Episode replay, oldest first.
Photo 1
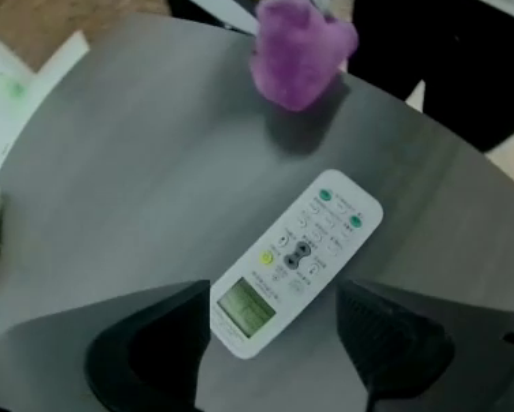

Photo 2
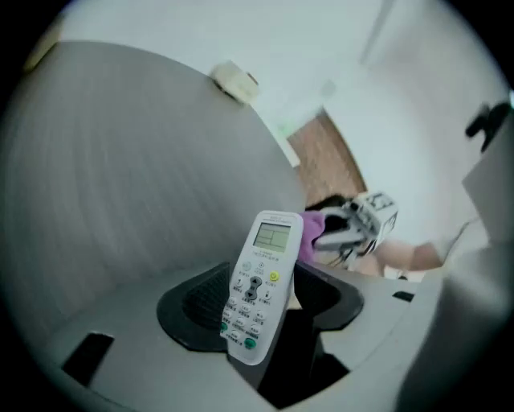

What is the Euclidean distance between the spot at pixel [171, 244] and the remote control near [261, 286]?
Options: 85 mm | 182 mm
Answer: 85 mm
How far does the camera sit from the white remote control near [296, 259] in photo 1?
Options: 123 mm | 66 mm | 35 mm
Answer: 123 mm
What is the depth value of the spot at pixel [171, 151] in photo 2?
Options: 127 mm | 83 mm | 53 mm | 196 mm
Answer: 127 mm
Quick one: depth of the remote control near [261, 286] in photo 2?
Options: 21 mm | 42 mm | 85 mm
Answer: 85 mm
